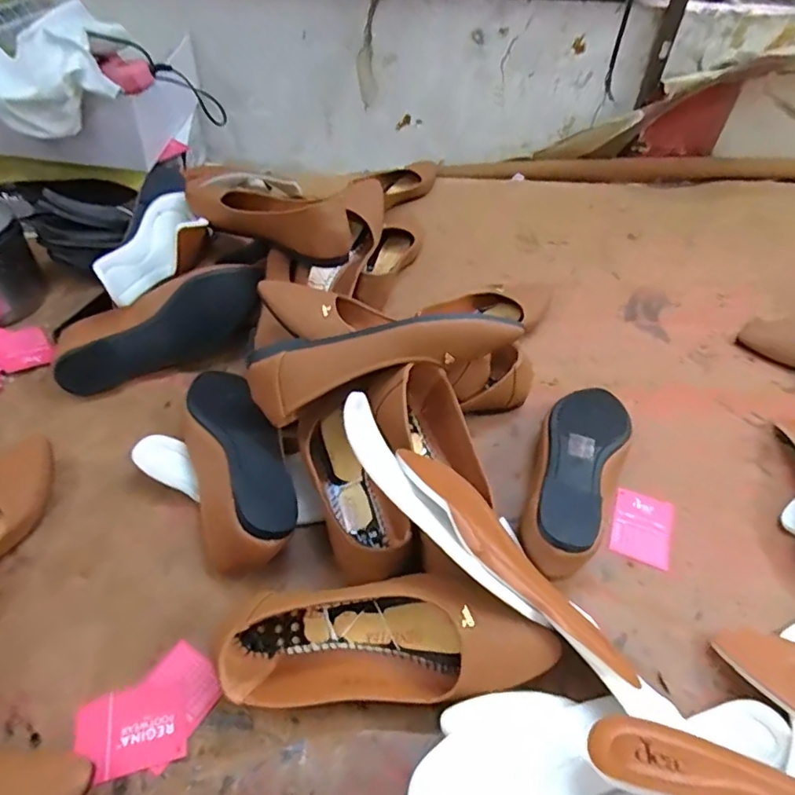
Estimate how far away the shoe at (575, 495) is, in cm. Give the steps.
Edges: (601, 388), (549, 579)
Real size across the view ≈ 18.7 cm
Size in the image = √((601 − 549)² + (579 − 388)²) = 198 px
Focal length ≈ 550 px
Depth = focal length × real size ÷ size in the image = 550 × 18.7 ÷ 198 = 51.9 cm
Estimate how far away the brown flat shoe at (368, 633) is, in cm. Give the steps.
Edges: (216, 655), (560, 644)
Real size across the view ≈ 25.3 cm
Size in the image = √((560 − 216)² + (655 − 644)²) = 344 px
Depth = focal length × real size ÷ size in the image = 550 × 25.3 ÷ 344 = 40.5 cm
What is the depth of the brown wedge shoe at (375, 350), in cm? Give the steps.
Edges: (261, 410), (513, 322)
Real size across the view ≈ 23.7 cm
Size in the image = √((513 − 261)² + (410 − 322)²) = 267 px
Depth = focal length × real size ÷ size in the image = 550 × 23.7 ÷ 267 = 48.8 cm
